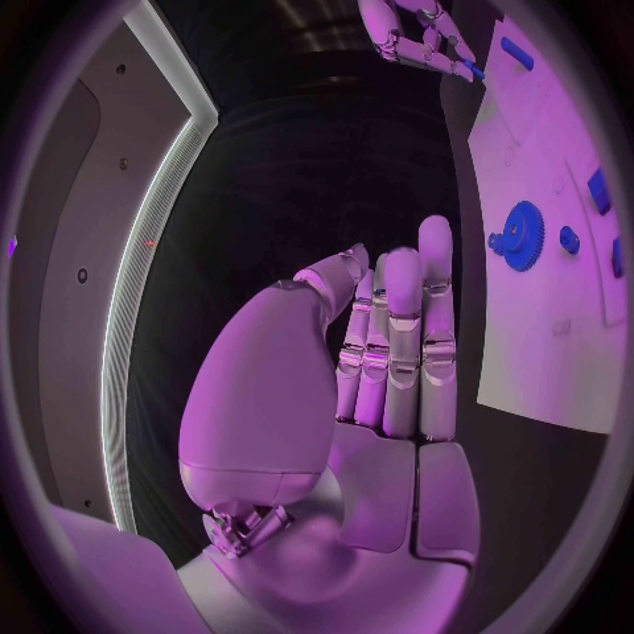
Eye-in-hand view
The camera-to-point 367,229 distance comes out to 0.639 m.
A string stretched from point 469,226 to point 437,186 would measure 0.542 m.
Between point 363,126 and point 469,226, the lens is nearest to point 469,226.
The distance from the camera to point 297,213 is 0.707 m.
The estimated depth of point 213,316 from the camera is 0.716 m.
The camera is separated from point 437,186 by 0.602 m.
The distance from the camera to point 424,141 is 0.640 m.
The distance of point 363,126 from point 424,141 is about 0.318 m.
